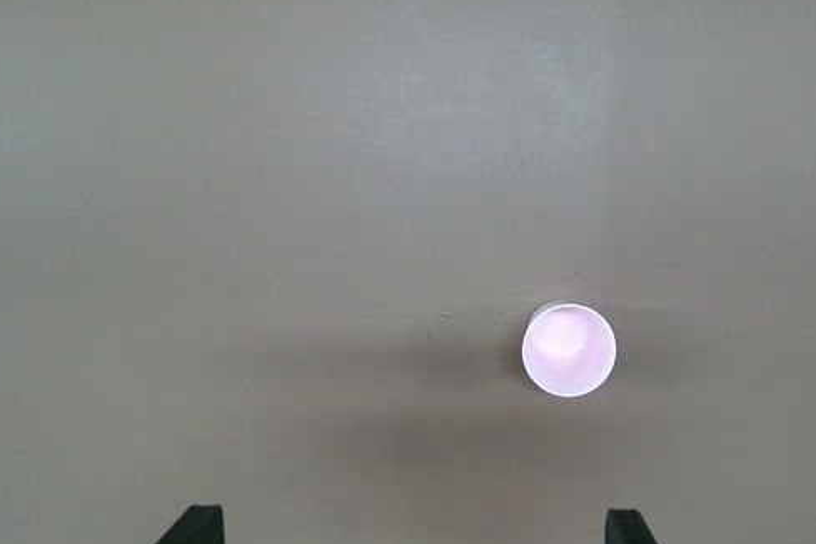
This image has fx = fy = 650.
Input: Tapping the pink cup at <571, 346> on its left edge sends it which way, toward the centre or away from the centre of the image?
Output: away from the centre
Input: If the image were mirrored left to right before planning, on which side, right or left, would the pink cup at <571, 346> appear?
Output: left
